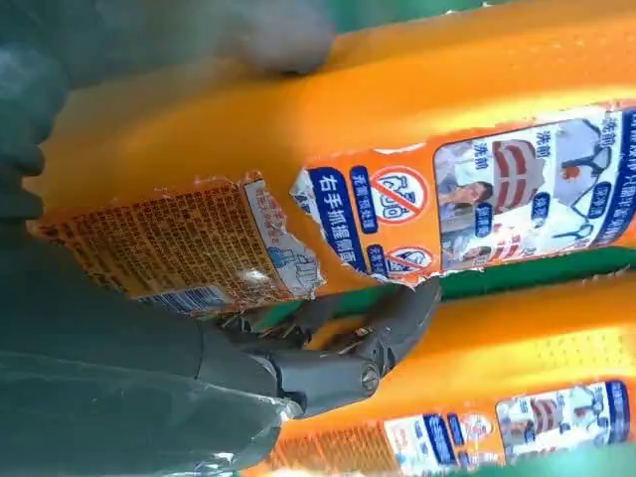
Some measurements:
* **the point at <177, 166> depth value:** 10 centimetres.
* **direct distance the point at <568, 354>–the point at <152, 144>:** 15 centimetres.
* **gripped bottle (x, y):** <470, 109>
